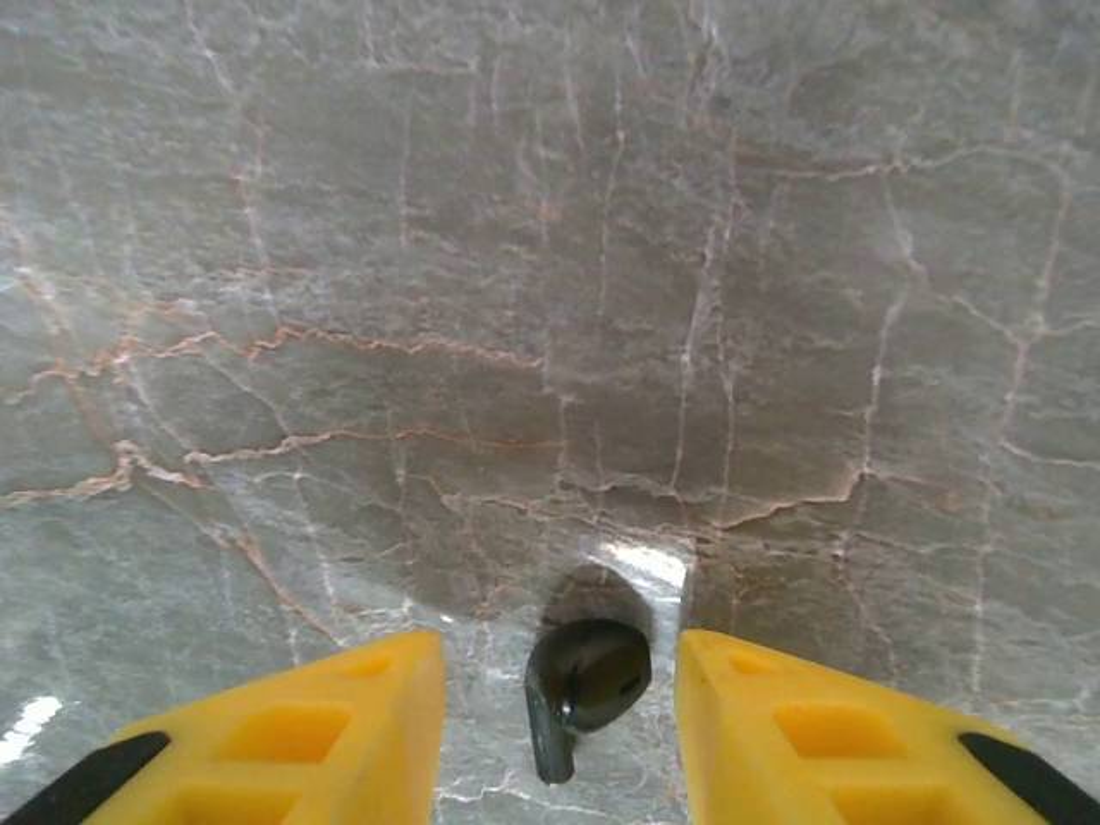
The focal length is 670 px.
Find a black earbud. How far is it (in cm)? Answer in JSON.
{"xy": [590, 671], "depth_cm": 9.1}
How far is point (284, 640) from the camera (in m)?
0.112
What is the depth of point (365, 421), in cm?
9.3
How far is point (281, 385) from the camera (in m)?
0.094
